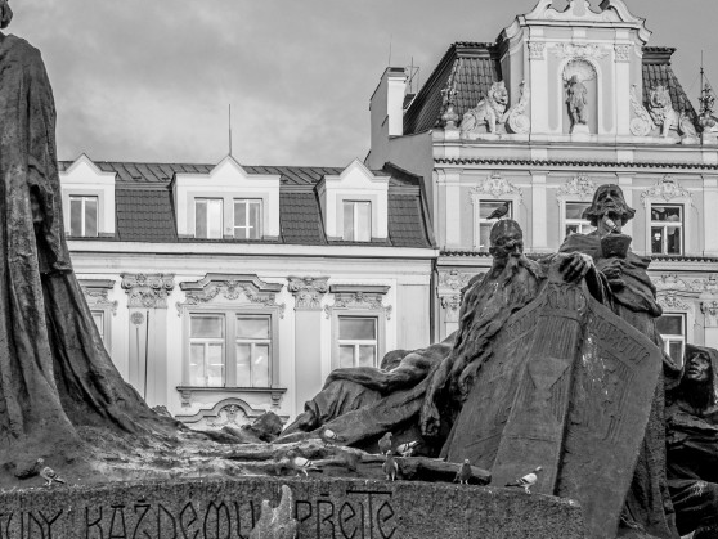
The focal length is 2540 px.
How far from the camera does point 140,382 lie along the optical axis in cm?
4758

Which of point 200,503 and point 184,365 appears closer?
point 200,503

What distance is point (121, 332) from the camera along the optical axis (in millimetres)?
47776

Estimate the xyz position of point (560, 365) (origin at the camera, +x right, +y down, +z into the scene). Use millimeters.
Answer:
(1161, 557, 14685)

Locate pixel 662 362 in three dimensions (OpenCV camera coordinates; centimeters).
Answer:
(180, 55, 1516)

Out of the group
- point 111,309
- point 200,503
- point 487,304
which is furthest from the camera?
point 111,309

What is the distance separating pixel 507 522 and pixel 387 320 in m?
35.8

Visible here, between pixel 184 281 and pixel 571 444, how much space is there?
33.9 metres

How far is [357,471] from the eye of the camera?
550 inches

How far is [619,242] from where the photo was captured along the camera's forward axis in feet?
53.6

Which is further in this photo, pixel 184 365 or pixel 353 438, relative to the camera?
pixel 184 365

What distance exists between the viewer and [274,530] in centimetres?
1261

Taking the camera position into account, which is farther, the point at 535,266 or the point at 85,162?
the point at 85,162

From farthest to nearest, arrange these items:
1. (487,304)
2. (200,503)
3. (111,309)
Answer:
(111,309) > (487,304) > (200,503)

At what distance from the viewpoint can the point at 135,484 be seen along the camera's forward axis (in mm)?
12789

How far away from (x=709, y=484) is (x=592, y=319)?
4.91ft

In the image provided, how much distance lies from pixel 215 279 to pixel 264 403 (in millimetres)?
2547

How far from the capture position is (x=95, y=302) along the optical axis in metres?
47.8

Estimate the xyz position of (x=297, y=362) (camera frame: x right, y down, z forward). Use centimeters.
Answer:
(-116, 175, 4803)

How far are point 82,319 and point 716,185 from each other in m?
36.7

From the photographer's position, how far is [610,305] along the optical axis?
619 inches

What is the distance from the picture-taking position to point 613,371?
14.9 metres

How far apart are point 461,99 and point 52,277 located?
3721 cm
